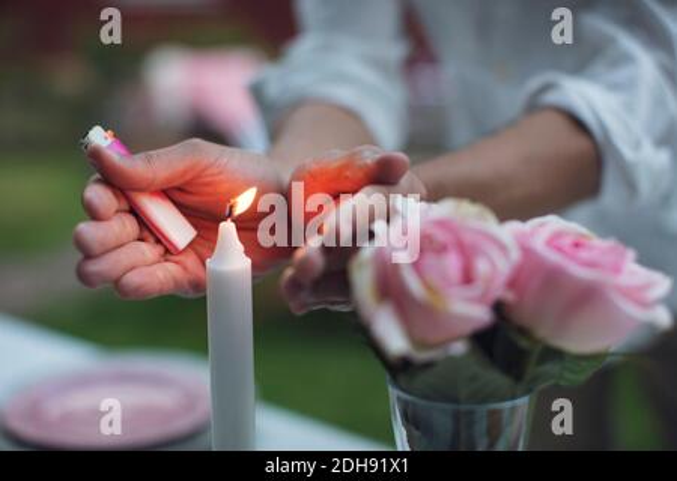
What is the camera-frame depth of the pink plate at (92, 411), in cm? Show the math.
Edges: (2, 407), (210, 407)
True size across the line of sight ≈ 14.5 cm
Size in pixels = 210 − 2 = 208 px
Focal length ≈ 2130 px
Distance from the camera = focal length × true size ÷ size in pixels = 2130 × 14.5 ÷ 208 = 148.5 cm
